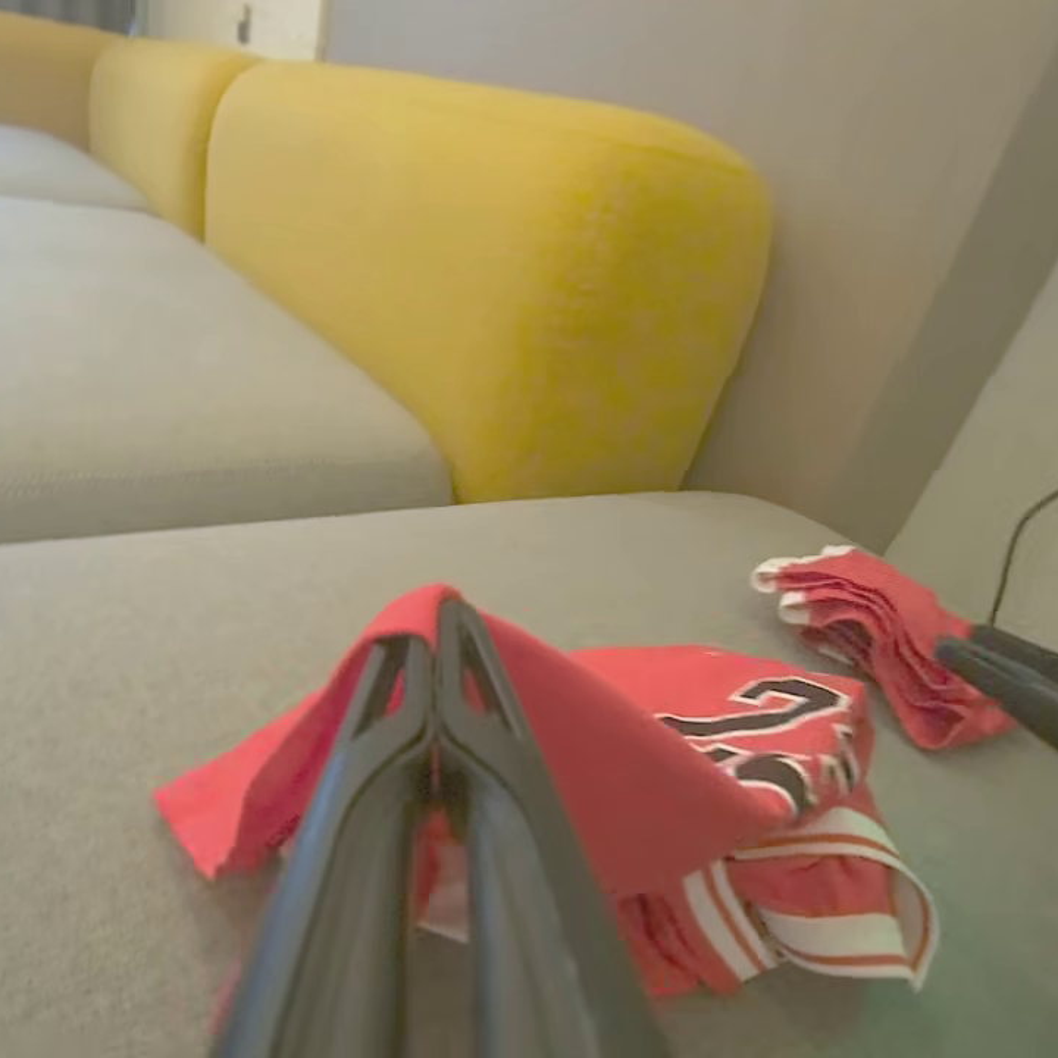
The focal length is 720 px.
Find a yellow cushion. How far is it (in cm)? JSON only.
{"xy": [510, 237], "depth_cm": 71.6}
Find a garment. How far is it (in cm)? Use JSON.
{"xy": [804, 883], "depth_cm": 25.2}
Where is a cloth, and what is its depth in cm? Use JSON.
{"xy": [870, 614], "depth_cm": 42.2}
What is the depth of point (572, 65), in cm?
100.1
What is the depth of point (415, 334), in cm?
86.7
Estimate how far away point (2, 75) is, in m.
2.164
